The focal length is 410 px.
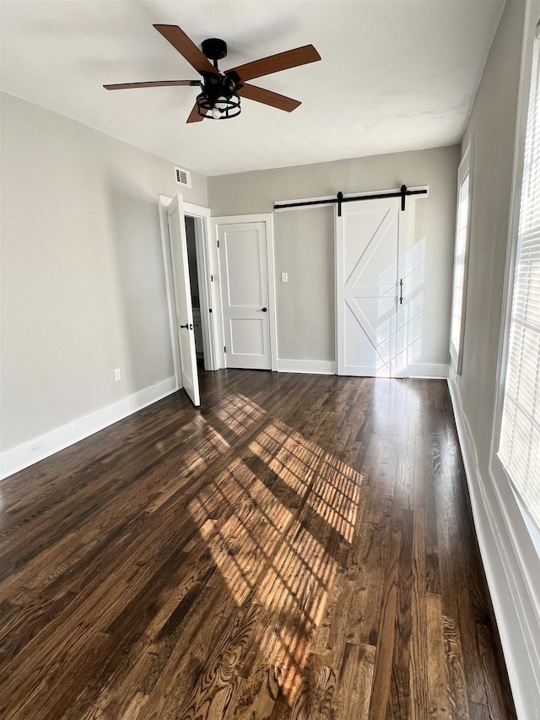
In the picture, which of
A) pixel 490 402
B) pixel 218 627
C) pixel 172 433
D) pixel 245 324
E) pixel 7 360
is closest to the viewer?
pixel 218 627

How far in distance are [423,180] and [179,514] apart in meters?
4.48

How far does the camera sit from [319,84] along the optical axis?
2.96m

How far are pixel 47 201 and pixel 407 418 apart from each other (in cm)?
357

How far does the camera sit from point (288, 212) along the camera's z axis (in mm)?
5395

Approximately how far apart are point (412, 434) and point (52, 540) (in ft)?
8.80

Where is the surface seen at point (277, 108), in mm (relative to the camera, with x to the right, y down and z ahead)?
(54, -1902, 3104)

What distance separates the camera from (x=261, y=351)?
5.95m

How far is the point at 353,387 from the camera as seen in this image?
4.89 meters

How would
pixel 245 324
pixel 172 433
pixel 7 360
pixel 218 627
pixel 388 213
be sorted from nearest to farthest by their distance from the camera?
1. pixel 218 627
2. pixel 7 360
3. pixel 172 433
4. pixel 388 213
5. pixel 245 324

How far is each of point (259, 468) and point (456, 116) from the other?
354 centimetres

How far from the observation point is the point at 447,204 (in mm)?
4742

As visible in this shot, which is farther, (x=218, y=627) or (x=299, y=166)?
(x=299, y=166)

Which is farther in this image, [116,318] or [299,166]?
[299,166]

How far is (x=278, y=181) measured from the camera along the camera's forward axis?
17.6 ft

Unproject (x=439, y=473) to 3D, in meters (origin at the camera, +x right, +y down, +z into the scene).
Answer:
(1.14, 0.76, 2.77)

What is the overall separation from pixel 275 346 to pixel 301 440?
2.56 metres

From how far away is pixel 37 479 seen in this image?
9.66 ft

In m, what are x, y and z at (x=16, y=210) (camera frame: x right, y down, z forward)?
(-1.86, -1.10, 3.01)

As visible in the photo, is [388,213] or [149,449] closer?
[149,449]

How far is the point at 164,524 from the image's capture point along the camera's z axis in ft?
7.70

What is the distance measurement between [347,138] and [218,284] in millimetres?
2573

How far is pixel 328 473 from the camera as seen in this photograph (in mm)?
2840
